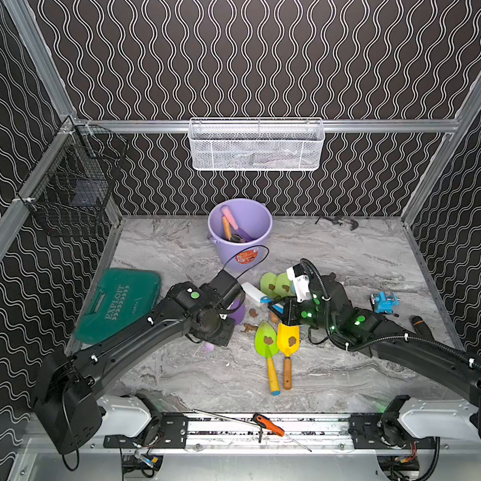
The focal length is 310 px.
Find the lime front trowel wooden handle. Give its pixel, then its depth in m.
(227, 227), 1.041 m
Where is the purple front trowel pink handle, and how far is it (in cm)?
(244, 235), 112.8 cm
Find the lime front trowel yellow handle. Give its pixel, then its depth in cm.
(266, 340), 90.9 cm
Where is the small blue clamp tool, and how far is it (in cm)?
(385, 304), 94.4 cm
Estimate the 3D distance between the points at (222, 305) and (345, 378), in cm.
45.8
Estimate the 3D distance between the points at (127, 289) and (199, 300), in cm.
49.8
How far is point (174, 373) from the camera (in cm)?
85.6
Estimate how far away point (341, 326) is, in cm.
62.1
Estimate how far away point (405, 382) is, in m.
0.841
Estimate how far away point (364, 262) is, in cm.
110.2
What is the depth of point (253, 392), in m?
0.825
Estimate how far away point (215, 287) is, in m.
0.620
